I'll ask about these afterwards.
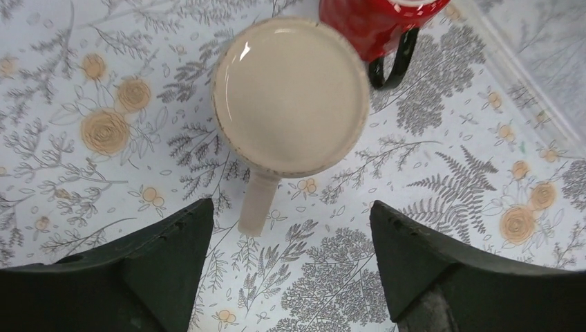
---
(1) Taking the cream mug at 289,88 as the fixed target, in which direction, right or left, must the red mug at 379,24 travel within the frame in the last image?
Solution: left
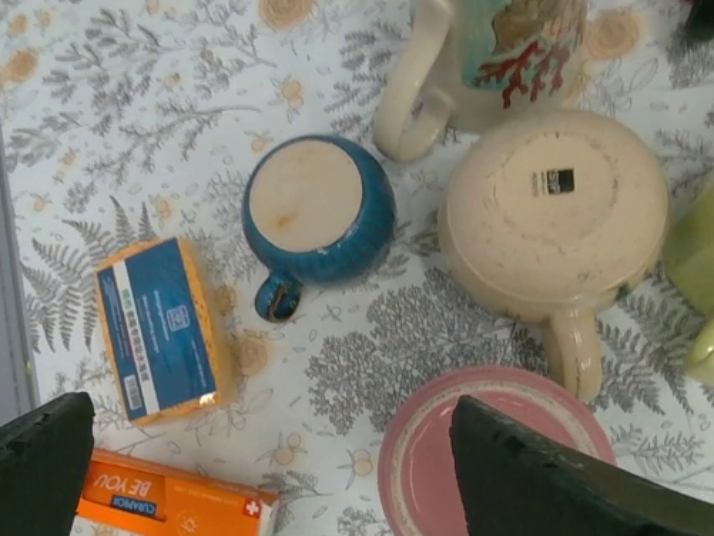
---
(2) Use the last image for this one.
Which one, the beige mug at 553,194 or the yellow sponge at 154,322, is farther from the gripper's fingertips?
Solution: the yellow sponge
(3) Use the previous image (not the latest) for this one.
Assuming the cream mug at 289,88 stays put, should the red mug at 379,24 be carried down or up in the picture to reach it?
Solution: down
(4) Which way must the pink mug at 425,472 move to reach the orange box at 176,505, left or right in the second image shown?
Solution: left
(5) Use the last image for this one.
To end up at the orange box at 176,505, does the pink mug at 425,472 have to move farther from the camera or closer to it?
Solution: farther
